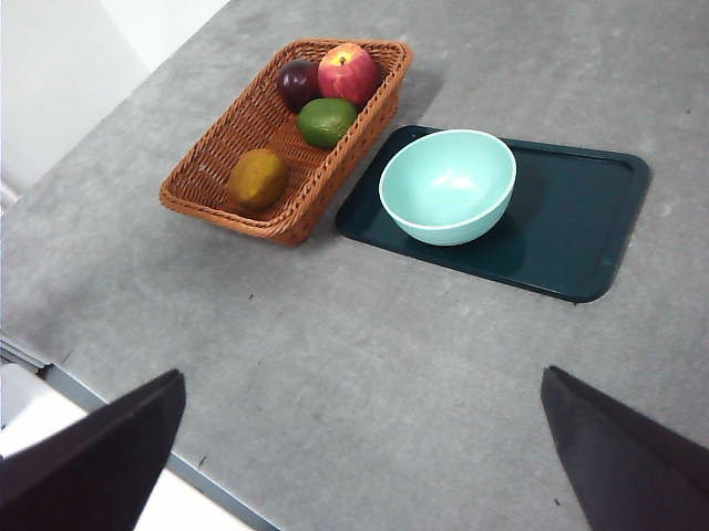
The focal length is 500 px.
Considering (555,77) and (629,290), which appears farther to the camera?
(555,77)

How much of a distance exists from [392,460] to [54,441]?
0.314 meters

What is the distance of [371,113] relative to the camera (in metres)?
0.527

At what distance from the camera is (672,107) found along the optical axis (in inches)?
19.08

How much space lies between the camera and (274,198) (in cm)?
54.8

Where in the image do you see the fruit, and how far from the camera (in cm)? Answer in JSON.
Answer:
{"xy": [258, 178], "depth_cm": 53.1}

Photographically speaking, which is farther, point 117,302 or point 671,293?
point 117,302

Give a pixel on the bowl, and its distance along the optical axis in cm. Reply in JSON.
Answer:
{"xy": [448, 185], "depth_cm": 49.2}

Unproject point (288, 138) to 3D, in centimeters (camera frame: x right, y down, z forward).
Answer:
(-9.3, -15.6, 62.2)

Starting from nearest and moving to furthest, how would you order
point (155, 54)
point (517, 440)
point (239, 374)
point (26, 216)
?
point (517, 440), point (239, 374), point (26, 216), point (155, 54)

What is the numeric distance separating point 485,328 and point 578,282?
0.082m

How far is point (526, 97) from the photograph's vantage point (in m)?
0.553

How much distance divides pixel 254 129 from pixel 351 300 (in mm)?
280

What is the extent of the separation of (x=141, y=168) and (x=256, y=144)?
18.9 cm

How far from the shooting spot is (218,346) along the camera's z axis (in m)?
0.477

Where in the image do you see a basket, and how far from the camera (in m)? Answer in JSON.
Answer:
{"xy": [222, 144], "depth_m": 0.590}

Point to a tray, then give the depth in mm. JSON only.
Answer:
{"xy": [577, 222], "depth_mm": 437}

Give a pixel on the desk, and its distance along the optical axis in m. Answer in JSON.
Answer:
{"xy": [367, 377], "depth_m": 0.414}

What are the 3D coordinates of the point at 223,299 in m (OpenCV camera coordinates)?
(-0.143, 0.036, 0.511)

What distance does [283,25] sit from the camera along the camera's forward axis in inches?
32.12

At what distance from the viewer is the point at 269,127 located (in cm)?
63.1

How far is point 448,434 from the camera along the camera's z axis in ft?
1.211
